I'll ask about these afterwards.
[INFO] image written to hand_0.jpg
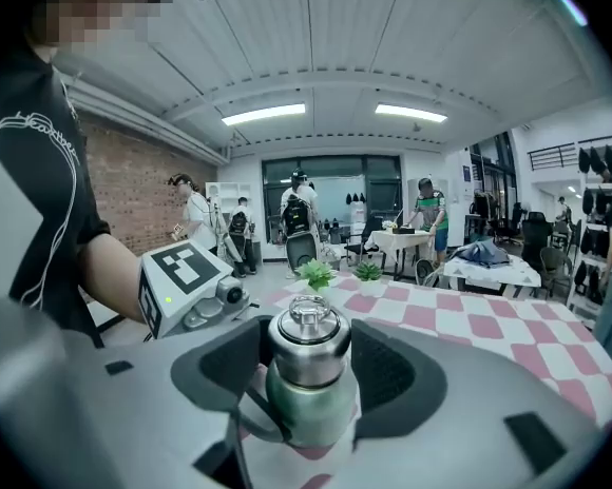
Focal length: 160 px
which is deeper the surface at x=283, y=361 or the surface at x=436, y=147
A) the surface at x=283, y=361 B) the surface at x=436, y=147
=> B
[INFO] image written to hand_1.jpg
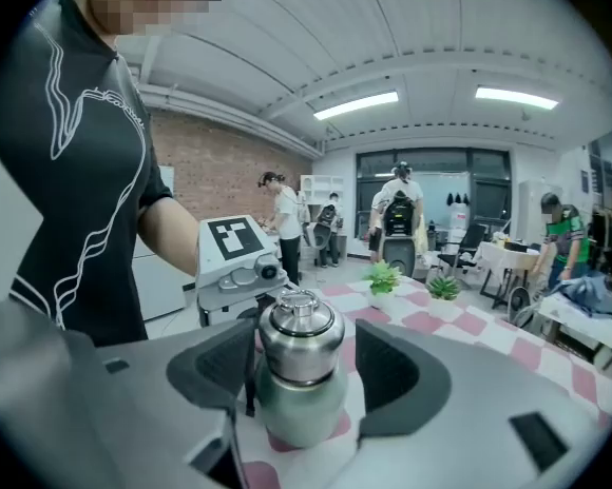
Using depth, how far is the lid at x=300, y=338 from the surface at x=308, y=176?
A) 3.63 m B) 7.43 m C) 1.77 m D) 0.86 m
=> A
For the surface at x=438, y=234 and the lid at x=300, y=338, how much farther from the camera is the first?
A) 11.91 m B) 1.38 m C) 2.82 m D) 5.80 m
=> C
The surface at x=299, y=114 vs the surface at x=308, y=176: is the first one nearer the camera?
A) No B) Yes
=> B
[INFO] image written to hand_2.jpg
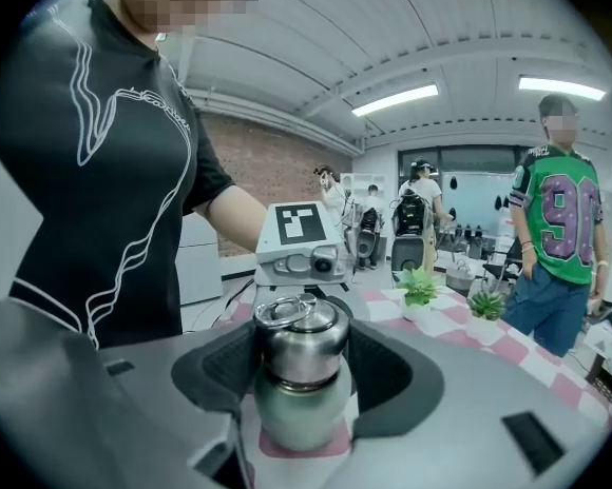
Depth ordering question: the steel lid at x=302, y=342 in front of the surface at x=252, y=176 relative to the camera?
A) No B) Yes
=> B
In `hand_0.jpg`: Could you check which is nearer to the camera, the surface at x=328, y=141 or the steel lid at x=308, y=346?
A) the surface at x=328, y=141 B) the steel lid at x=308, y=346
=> B
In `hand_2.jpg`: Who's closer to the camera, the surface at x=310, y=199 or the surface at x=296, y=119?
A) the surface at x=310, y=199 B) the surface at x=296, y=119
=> B
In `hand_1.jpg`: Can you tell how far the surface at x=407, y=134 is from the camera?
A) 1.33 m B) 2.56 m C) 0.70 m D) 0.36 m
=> B
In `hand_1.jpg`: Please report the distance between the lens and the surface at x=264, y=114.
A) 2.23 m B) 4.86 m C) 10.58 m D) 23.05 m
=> A
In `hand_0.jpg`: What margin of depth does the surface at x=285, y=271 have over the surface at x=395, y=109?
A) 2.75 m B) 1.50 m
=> B
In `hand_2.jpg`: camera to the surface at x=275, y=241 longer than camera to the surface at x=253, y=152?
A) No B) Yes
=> A
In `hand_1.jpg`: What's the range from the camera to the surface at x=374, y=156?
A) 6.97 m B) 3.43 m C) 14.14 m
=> B
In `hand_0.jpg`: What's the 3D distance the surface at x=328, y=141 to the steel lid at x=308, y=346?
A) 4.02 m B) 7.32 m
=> A
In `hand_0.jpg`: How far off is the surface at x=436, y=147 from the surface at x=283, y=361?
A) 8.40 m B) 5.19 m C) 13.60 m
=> B
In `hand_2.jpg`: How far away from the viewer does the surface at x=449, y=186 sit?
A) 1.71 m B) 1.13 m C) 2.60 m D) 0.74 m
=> C
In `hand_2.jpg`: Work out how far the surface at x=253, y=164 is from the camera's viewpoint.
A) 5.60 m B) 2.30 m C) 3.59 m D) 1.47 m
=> B
